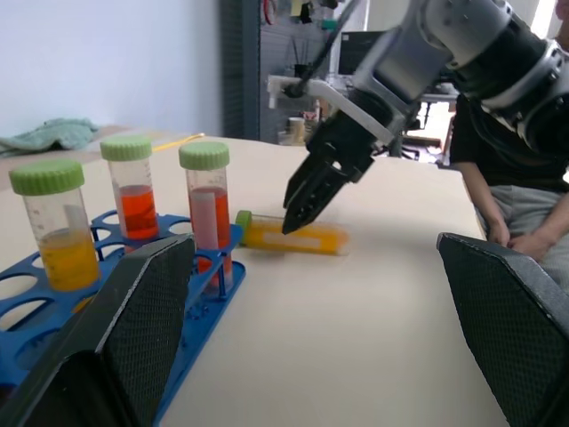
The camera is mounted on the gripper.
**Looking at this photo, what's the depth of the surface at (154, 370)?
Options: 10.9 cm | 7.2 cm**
7.2 cm

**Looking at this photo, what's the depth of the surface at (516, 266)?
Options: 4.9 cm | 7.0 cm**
7.0 cm

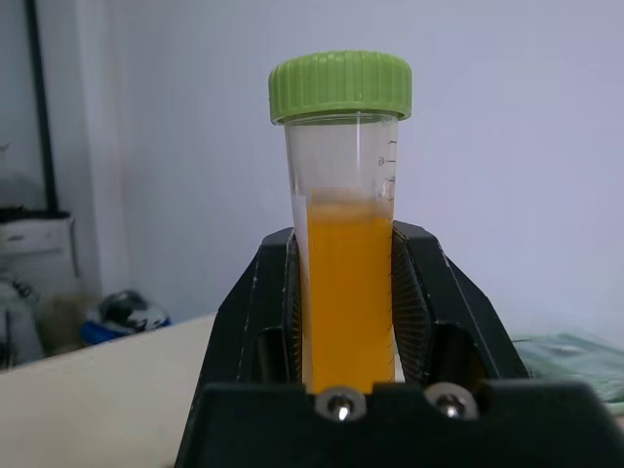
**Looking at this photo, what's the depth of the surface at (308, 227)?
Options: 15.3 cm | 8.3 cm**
8.3 cm

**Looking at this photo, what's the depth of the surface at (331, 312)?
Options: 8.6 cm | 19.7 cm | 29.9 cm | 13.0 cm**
8.6 cm

